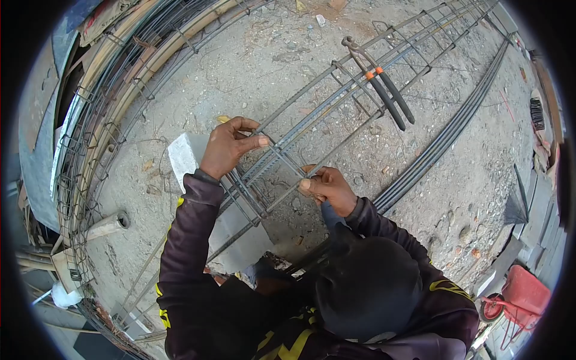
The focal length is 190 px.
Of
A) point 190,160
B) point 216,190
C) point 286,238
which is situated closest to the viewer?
point 216,190

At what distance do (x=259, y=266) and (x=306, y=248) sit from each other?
0.165 meters

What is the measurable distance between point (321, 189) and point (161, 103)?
2.168 feet

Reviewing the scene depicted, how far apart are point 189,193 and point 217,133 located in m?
0.108

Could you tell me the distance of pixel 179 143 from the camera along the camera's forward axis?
1.174 feet

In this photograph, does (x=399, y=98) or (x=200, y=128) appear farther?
(x=200, y=128)

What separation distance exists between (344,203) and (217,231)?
0.277m

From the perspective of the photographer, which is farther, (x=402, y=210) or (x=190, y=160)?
(x=402, y=210)

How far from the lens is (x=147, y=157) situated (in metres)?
0.559

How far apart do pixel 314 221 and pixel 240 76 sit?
0.525 m

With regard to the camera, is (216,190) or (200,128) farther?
(200,128)

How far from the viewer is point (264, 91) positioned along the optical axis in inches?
20.05

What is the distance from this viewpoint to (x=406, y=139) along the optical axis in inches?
20.07

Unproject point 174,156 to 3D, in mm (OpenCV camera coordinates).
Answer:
(-268, -65, 362)

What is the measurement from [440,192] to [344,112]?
0.470m

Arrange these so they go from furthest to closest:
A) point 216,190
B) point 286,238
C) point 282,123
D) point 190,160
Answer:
point 286,238, point 282,123, point 190,160, point 216,190

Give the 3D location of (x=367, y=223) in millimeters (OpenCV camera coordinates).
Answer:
(151, 75, 335)

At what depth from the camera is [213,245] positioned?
1.273 feet

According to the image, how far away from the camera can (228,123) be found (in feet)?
0.978

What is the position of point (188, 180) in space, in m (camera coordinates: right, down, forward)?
(-0.162, -0.007, 0.261)

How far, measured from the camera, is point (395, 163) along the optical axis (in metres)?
0.526

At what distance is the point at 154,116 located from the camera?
21.06 inches

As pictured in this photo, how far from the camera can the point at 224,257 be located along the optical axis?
1.274ft
